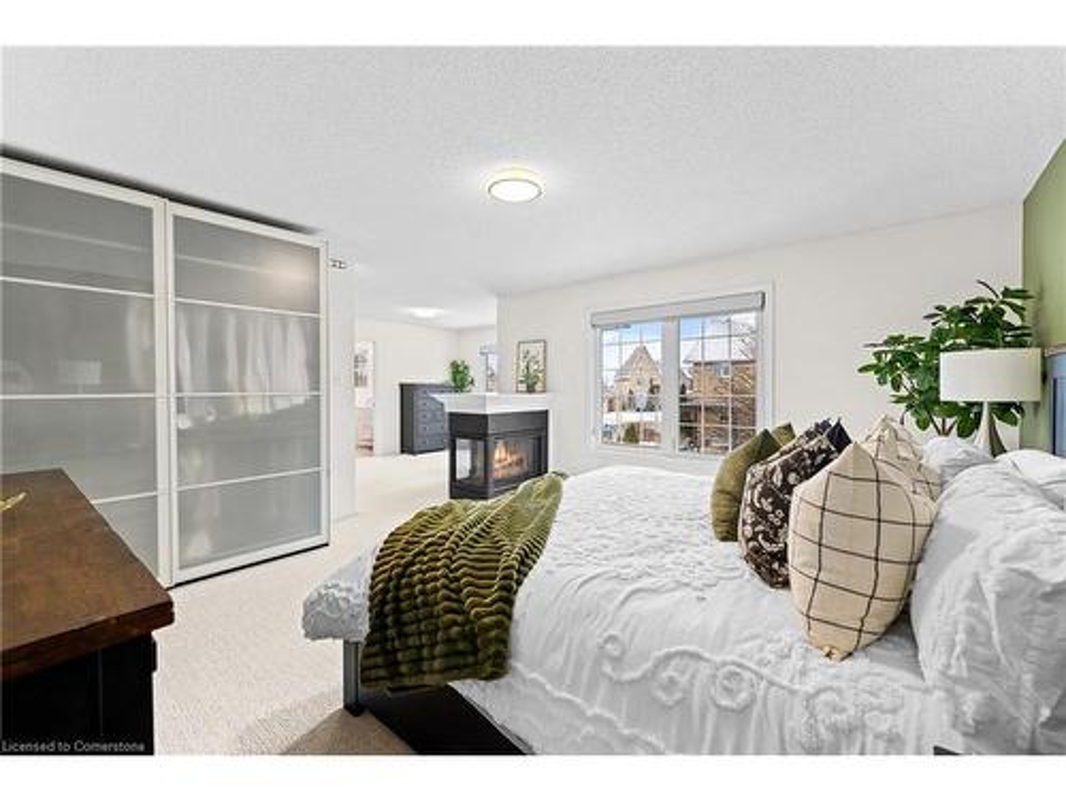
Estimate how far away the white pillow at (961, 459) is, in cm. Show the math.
Endpoints: (940, 484), (993, 457)
Physical size ≈ 18.6 cm
Size in pixels = √((993 − 940)² + (484 − 457)²) = 59 px
Focal length ≈ 520 px
Depth = focal length × physical size ÷ size in pixels = 520 × 18.6 ÷ 59 = 163.9 cm
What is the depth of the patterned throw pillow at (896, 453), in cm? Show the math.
Endpoints: (872, 425), (939, 493)
Physical size ≈ 25.8 cm
Size in pixels = √((939 − 872)² + (493 − 425)²) = 95 px
Depth = focal length × physical size ÷ size in pixels = 520 × 25.8 ÷ 95 = 141.2 cm
